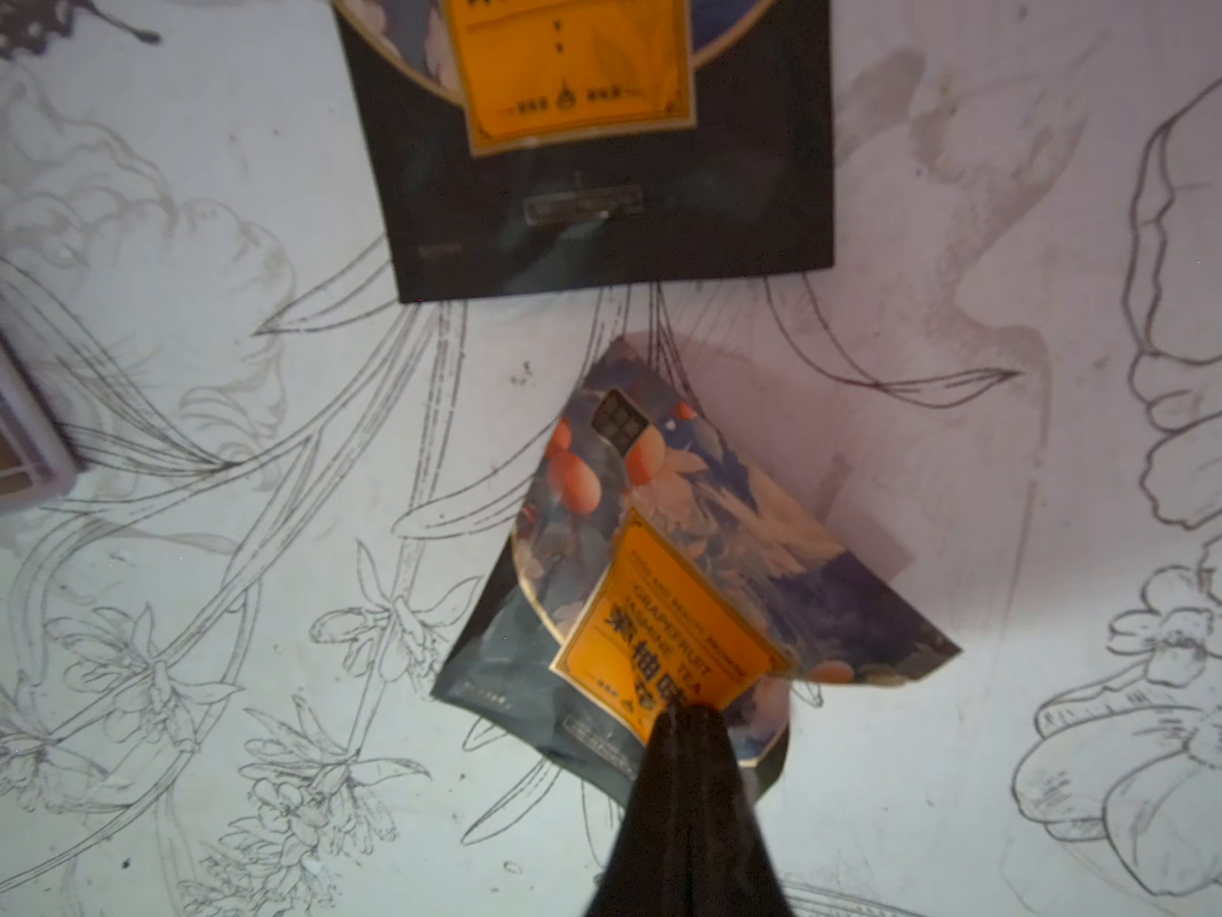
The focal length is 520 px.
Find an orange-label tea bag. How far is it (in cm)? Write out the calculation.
Pixel: (569, 68)
Endpoints: (462, 77), (690, 64)
Span in pixels = sqrt((690 - 462)^2 + (77 - 64)^2) = 228 px
True span ≈ 3.6 cm
Distance from the camera = focal length * true span / span in pixels = 520 * 3.6 / 228 = 8.2 cm
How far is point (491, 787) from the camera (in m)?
0.127
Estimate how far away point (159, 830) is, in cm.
14.8
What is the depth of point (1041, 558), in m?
0.095
